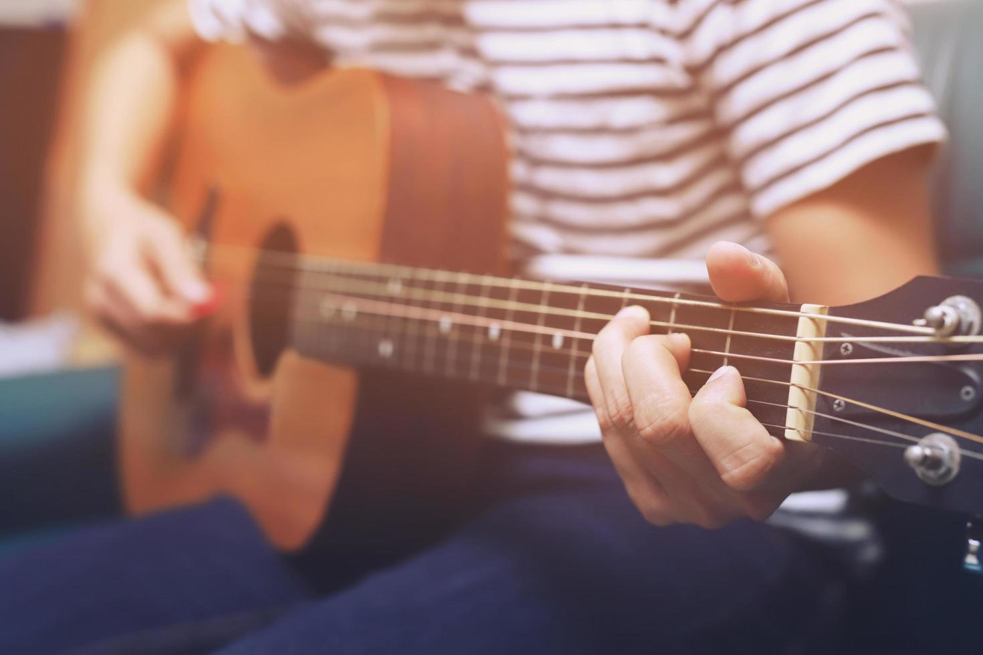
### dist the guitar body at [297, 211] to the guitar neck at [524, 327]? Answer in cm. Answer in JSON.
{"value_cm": 24.8}

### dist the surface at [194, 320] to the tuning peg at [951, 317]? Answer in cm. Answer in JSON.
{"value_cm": 52.2}

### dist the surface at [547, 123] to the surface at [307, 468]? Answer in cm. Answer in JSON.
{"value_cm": 22.8}

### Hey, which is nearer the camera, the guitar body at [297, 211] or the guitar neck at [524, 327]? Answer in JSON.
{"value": "guitar neck"}

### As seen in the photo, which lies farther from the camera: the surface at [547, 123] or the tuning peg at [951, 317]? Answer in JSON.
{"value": "surface at [547, 123]"}

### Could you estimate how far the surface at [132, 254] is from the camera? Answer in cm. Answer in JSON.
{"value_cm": 77.9}

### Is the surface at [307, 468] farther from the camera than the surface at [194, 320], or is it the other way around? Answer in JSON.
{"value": "surface at [194, 320]"}

